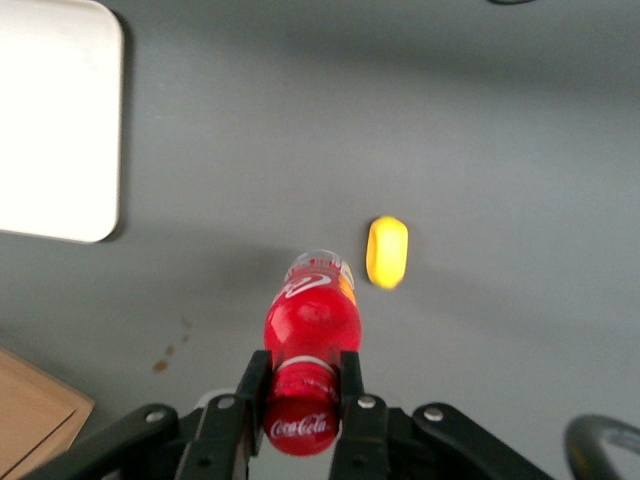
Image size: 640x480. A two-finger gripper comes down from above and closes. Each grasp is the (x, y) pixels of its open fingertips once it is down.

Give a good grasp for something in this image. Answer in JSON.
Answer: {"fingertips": [[359, 248], [411, 251]]}

